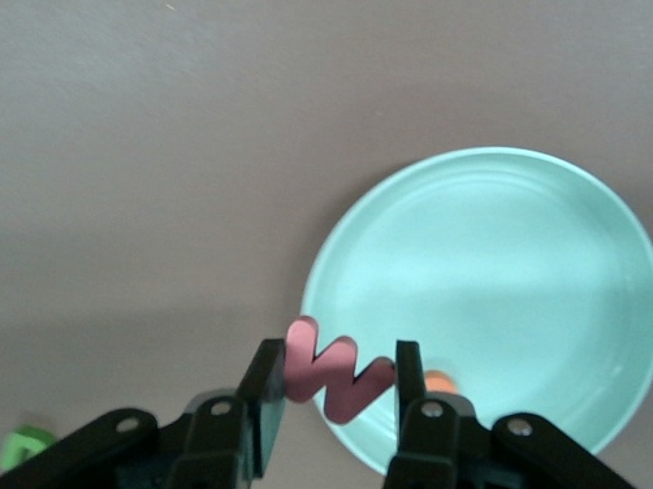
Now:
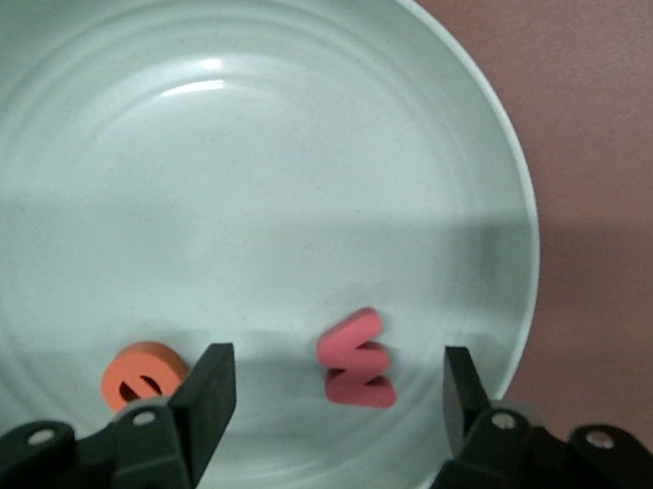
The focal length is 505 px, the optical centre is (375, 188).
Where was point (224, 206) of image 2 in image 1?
[469, 287]
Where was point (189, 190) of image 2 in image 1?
[449, 281]
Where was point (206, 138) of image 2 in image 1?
[457, 251]
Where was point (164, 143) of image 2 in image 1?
[434, 257]
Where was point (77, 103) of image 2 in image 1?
[385, 242]
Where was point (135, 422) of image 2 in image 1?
on the gripper
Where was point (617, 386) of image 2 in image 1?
out of view
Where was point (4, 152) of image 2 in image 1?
[350, 275]
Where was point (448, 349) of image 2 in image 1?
on the gripper
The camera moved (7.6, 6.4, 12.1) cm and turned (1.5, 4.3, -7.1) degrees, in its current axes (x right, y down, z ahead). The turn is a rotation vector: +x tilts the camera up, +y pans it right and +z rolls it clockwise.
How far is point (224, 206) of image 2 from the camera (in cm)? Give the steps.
Match in image 1: (469, 287)
Lens distortion: small
Corrected for the turn = (469, 287) rotated by (-1.5, -4.3, 7.1) degrees = (417, 308)
Parallax in x = 417 − 224 = 193 px
Pixels from centre = 417 − 375 = 42 px
Depth = (focal length × move right − pixels from centre × move ahead) / parallax = (505 × 7.6 − 42 × 12.1) / 193 = (3838 − 508.2) / 193 = 3329.8 / 193 = 17.3 cm
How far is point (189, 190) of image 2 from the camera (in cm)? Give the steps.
Match in image 1: (449, 281)
Lens distortion: small
Corrected for the turn = (449, 281) rotated by (-1.5, -4.3, 7.1) degrees = (398, 300)
Parallax in x = 398 − 189 = 209 px
Pixels from centre = 398 − 375 = 23 px
Depth = (focal length × move right − pixels from centre × move ahead) / parallax = (505 × 7.6 − 23 × 12.1) / 209 = (3838 − 278.3) / 209 = 3559.7 / 209 = 17.0 cm
